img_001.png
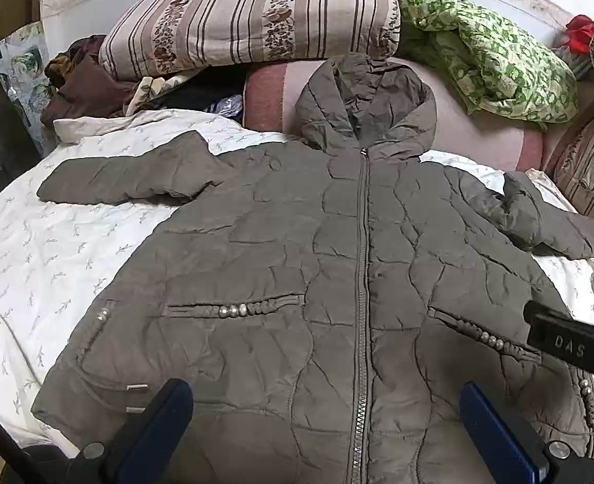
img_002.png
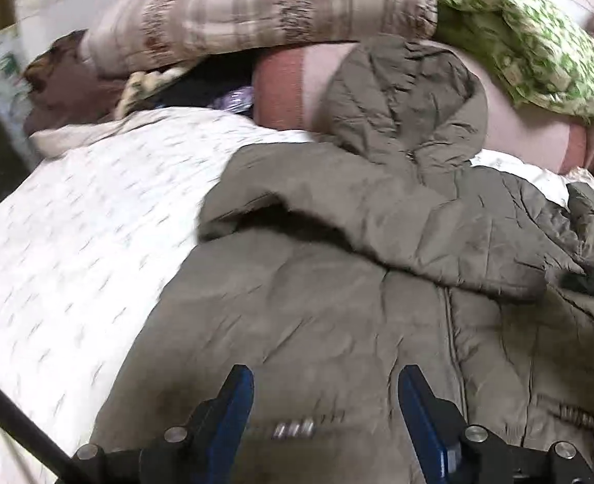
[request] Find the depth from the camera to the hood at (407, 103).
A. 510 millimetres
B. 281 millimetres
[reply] A
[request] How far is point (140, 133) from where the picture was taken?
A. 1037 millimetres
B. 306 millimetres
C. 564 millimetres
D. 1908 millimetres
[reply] C
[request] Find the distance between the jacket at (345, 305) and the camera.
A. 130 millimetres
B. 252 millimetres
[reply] B
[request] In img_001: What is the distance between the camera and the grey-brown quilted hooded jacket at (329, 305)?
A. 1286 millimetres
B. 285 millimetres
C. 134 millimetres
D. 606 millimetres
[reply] B
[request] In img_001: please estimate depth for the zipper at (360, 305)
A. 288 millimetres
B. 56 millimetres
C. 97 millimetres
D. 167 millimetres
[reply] A
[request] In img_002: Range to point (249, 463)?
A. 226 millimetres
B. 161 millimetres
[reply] B
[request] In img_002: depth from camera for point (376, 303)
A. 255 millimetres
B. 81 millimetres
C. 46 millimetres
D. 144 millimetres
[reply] A
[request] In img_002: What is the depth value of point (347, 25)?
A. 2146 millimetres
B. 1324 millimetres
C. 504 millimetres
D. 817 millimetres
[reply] C
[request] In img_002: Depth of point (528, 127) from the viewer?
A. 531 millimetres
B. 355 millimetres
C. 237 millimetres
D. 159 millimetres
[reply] A
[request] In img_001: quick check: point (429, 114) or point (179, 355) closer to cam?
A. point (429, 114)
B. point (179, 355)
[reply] B
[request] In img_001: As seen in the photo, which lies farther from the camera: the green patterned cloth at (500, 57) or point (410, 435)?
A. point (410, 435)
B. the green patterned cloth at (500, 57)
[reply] B
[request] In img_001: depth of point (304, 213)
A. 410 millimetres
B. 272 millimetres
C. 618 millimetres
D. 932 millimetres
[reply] A
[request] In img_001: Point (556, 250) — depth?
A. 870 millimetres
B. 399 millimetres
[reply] B
